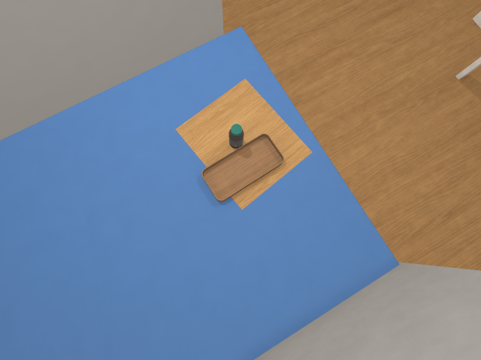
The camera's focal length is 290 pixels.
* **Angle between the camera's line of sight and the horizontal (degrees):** 77
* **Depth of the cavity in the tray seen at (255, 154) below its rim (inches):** 0.8
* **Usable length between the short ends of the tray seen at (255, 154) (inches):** 9.1
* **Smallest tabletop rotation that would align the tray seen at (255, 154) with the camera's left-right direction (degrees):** 33
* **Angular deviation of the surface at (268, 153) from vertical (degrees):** 90
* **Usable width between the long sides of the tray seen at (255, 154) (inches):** 4.1
